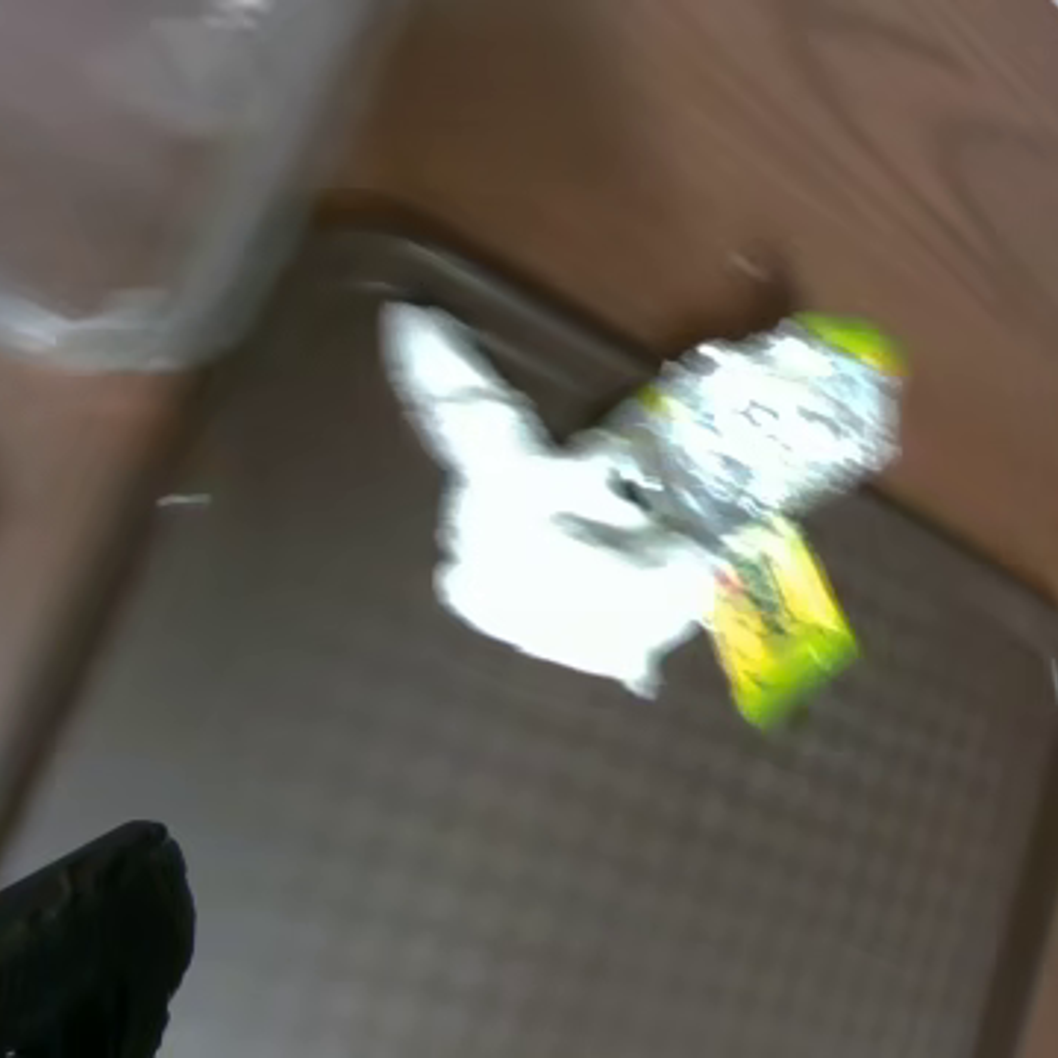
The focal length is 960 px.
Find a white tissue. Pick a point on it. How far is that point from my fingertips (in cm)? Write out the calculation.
Where the fingertips would meet: at (618, 869), depth ≈ 9.5 cm
White tissue: at (571, 577), depth ≈ 31.9 cm
Forward = object depth − fingertip depth = 31.9 − 9.5 = 22.4 cm
Right of the fingertips ≈ -1.8 cm
Down from the fingertips ≈ -1.9 cm
Total distance = √(forward² + right² + down²) = √(22.4² + (-1.8)² + (-1.9)²) = 22.6 cm
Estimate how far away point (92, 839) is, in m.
0.260
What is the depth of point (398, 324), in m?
0.303
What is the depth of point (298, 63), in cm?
29.3
